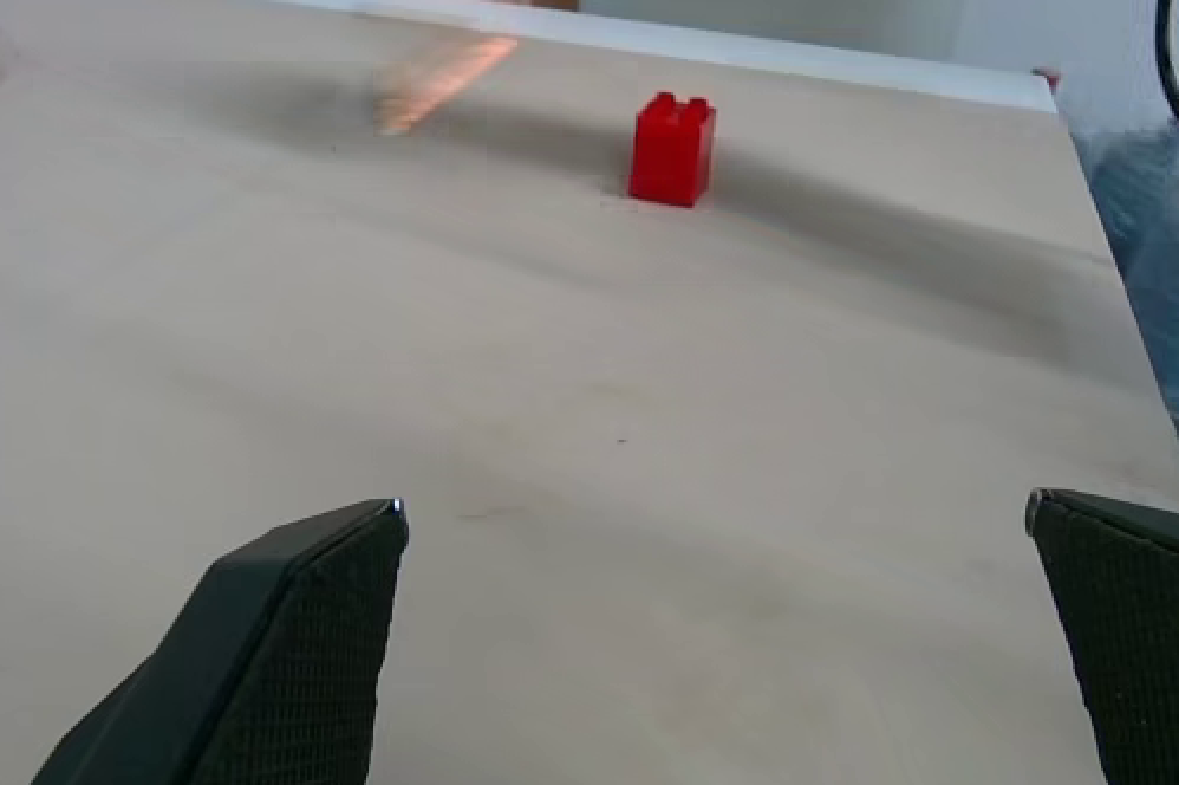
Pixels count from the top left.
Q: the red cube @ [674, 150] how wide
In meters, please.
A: My estimate is 0.035 meters.
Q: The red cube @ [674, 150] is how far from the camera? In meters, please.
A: The camera is 0.418 meters from the red cube @ [674, 150].
